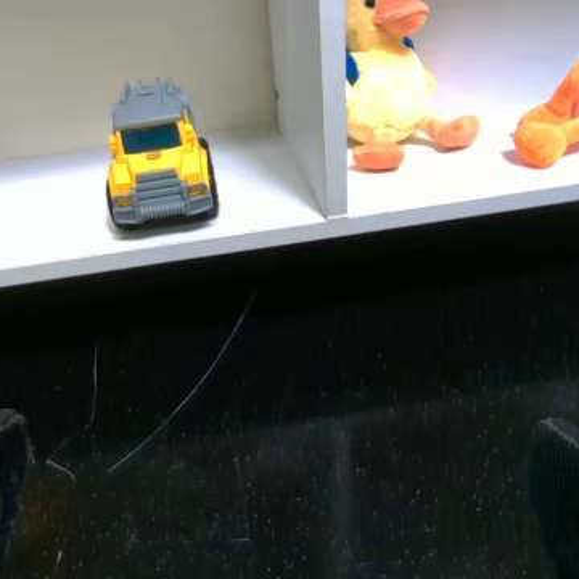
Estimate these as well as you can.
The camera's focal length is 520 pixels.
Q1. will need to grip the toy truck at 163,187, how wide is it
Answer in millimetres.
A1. Somewhere near 54 millimetres.

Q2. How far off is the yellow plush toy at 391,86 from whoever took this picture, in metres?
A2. Maybe 0.349 metres.

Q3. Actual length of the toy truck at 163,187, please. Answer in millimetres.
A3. It comes to about 79 millimetres.

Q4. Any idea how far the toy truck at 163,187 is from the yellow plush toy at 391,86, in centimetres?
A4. I get 17.5 centimetres.

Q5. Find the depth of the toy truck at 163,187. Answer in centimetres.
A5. Roughly 28.9 centimetres.

